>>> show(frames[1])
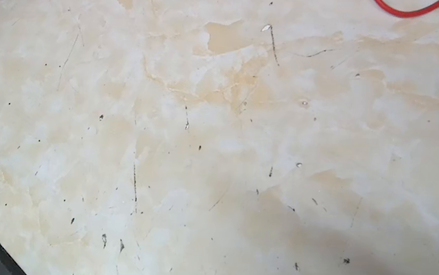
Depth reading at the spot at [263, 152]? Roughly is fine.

24 cm

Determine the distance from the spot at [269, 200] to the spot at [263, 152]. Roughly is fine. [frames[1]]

3 cm

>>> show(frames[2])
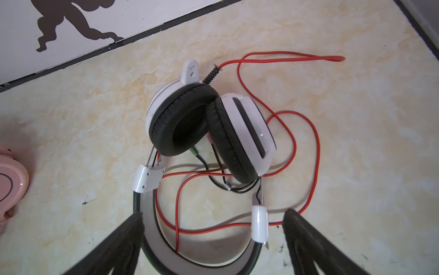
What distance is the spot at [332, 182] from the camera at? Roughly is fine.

20 cm

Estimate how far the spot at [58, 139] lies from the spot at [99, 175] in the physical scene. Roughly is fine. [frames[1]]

5 cm

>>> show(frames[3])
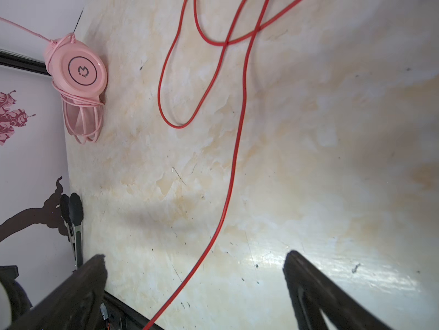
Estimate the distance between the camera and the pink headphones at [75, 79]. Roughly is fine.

32 cm

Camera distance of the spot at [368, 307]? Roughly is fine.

15 cm

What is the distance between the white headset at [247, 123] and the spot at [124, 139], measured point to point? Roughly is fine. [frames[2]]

24 cm

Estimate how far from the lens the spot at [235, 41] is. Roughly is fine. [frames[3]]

20 cm

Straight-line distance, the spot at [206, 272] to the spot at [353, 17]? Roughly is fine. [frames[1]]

19 cm

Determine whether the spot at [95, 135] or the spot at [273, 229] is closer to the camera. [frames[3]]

The spot at [273, 229]

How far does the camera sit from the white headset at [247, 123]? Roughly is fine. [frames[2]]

14 cm

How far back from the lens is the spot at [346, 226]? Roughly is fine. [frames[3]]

16 cm

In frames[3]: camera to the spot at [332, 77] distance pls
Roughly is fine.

15 cm

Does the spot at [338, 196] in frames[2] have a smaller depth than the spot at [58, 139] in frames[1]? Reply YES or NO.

YES

